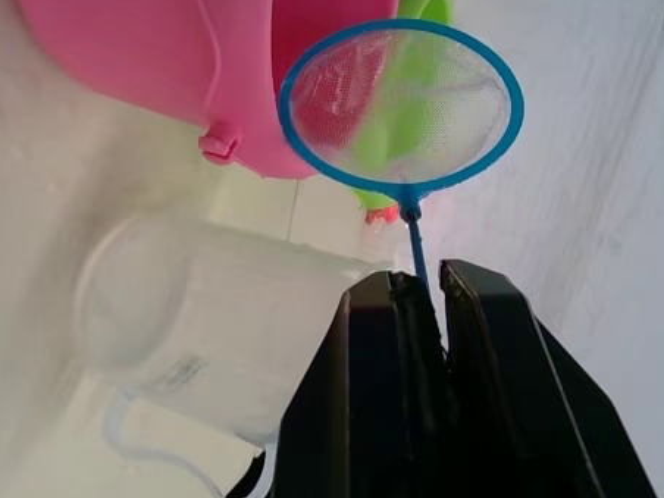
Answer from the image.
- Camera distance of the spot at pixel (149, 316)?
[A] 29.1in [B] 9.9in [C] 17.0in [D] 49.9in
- B
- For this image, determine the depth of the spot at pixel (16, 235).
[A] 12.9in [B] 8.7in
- B
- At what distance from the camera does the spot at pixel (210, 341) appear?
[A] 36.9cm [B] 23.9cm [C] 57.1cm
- B
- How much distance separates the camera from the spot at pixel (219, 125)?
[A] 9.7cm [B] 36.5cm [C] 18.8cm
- C
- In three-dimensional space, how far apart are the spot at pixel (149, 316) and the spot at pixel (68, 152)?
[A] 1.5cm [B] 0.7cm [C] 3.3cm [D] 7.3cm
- D
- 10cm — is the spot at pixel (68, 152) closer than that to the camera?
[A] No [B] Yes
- A
